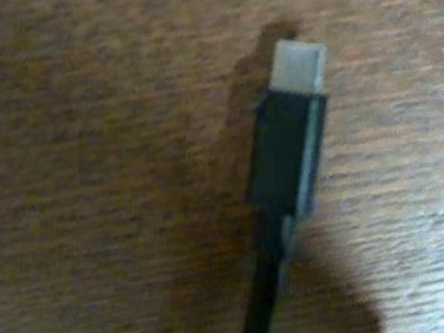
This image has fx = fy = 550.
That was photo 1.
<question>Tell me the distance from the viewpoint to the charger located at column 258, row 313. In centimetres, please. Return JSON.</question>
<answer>{"answer_cm": 9.3}</answer>
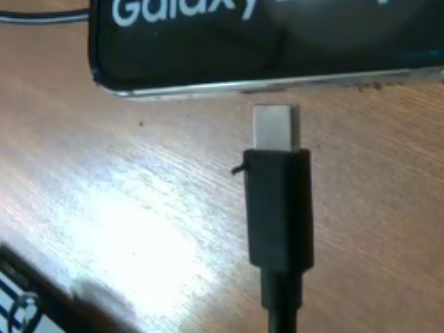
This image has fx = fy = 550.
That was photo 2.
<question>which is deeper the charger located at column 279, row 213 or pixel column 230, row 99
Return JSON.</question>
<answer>{"answer": "pixel column 230, row 99"}</answer>
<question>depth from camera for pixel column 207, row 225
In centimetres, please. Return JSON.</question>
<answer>{"answer_cm": 36.8}</answer>
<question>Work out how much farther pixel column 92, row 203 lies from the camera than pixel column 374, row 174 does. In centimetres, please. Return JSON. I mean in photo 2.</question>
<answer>{"answer_cm": 13.9}</answer>
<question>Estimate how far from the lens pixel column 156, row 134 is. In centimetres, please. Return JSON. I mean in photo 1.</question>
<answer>{"answer_cm": 8.9}</answer>
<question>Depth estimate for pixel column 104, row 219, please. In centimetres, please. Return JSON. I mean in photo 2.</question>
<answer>{"answer_cm": 42.7}</answer>
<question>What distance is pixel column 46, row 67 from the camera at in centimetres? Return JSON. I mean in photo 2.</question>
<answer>{"answer_cm": 47.3}</answer>
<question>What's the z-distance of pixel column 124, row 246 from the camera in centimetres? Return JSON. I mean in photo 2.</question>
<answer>{"answer_cm": 41.4}</answer>
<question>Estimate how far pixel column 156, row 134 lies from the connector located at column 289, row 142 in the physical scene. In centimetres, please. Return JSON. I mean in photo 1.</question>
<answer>{"answer_cm": 2.2}</answer>
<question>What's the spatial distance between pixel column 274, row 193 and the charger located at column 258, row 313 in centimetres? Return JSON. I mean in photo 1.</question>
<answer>{"answer_cm": 2.3}</answer>
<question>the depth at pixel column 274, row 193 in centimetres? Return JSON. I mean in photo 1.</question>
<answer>{"answer_cm": 8.4}</answer>
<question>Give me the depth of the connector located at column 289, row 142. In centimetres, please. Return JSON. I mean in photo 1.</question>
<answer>{"answer_cm": 8.2}</answer>
